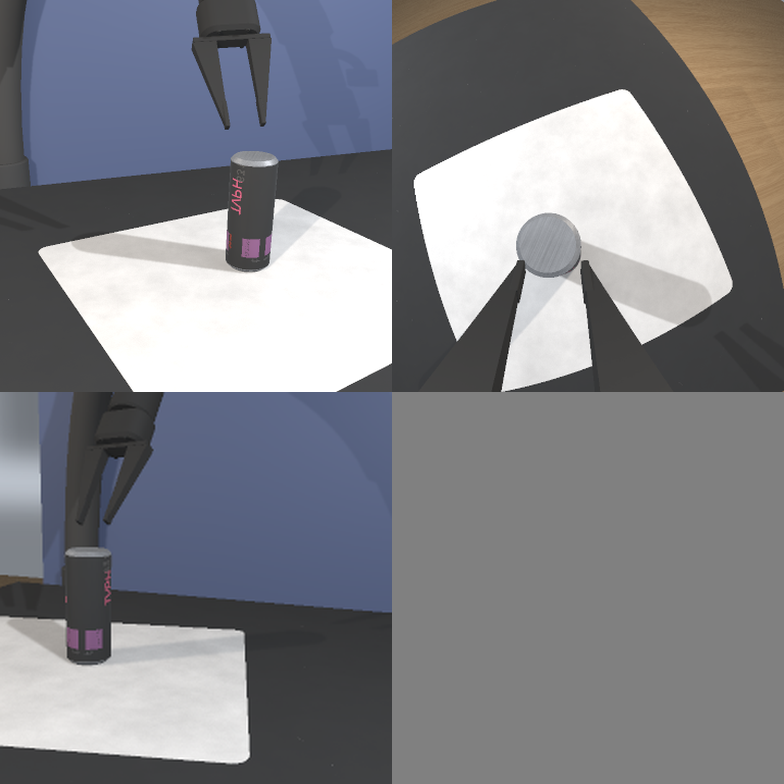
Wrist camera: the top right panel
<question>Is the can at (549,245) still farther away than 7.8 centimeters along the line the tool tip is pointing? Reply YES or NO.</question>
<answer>NO.</answer>
